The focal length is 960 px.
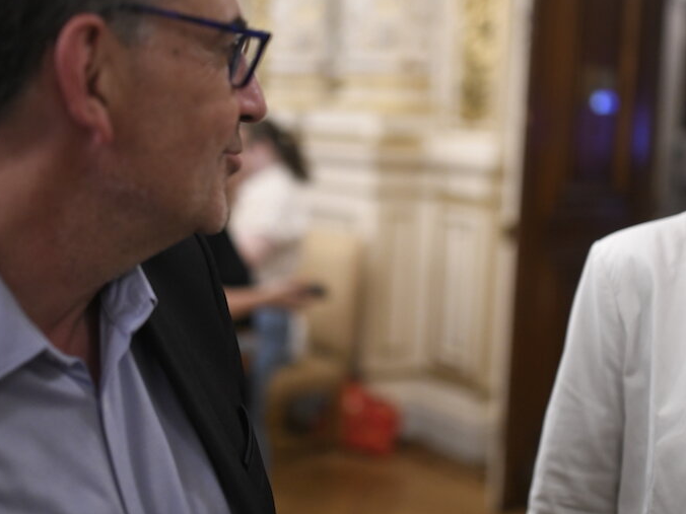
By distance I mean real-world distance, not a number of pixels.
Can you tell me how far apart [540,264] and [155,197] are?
9.31 ft

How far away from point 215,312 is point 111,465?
30 cm

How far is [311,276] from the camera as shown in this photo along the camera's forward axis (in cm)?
479

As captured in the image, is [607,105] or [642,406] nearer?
[642,406]

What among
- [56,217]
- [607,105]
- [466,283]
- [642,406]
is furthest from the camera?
[466,283]

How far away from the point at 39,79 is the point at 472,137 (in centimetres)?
377

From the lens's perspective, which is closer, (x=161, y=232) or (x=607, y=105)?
(x=161, y=232)

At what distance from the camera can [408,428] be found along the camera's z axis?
482 cm

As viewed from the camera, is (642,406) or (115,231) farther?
(642,406)

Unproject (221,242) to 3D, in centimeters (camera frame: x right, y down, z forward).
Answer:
(-34, -4, 272)

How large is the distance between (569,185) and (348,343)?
1.46 m

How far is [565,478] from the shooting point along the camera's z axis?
4.53ft

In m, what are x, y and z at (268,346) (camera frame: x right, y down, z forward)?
(-0.29, 0.35, 3.82)

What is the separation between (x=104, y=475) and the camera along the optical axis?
0.91m

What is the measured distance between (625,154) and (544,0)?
2.88 feet

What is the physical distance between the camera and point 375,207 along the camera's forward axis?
15.6 feet

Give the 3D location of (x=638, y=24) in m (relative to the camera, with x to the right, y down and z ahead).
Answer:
(1.21, -0.95, 3.84)

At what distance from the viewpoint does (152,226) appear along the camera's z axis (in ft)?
3.08

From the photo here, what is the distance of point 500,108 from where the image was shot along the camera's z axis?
14.5 feet

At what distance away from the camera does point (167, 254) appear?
1.18 metres

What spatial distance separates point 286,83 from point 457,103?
3.98 ft

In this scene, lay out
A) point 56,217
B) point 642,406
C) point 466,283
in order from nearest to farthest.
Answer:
point 56,217 → point 642,406 → point 466,283

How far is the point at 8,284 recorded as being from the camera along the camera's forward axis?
3.01 feet
